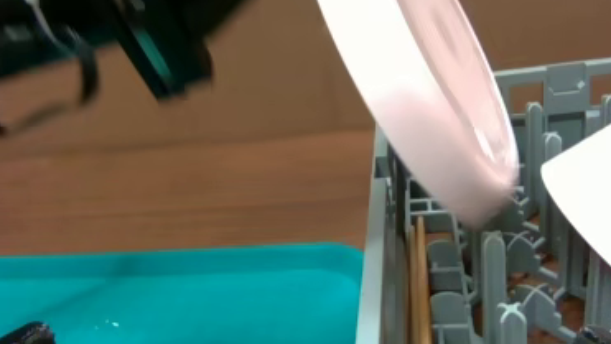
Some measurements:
more remote of the spot at 4,287 and the spot at 265,160 ... the spot at 265,160
closest between the spot at 343,311 and the spot at 419,111 ... the spot at 419,111
